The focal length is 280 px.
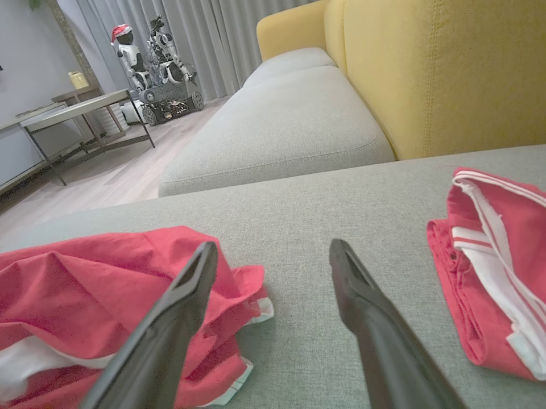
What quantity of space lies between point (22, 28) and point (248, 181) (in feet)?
11.07

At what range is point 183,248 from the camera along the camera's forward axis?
0.19 metres

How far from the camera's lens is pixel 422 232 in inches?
10.07

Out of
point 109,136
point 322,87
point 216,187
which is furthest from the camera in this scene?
point 109,136

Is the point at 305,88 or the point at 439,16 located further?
the point at 305,88

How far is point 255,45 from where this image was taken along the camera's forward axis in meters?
3.44

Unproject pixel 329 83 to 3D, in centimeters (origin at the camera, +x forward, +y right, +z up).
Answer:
(104.7, 20.1, 43.6)

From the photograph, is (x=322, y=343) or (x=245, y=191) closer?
(x=322, y=343)

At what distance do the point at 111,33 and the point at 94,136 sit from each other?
159.8 cm

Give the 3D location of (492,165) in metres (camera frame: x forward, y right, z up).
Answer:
(0.345, 0.268, 0.048)

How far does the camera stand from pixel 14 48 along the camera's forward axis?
2.47 metres

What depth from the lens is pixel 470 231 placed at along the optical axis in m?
0.20

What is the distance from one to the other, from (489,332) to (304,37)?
2.86 m

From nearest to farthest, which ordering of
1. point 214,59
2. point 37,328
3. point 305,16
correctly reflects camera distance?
point 37,328 → point 305,16 → point 214,59

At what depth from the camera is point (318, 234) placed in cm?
28.7

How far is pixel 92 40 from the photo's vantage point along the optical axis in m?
3.38

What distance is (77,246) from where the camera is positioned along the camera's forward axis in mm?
190

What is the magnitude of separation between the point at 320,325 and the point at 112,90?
425.4 centimetres

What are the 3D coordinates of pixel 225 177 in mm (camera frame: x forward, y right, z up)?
(634, -107, 60)

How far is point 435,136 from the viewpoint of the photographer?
20.05 inches

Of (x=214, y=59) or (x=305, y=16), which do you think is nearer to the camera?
(x=305, y=16)

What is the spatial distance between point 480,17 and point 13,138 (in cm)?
280.2

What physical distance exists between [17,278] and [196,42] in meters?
3.91
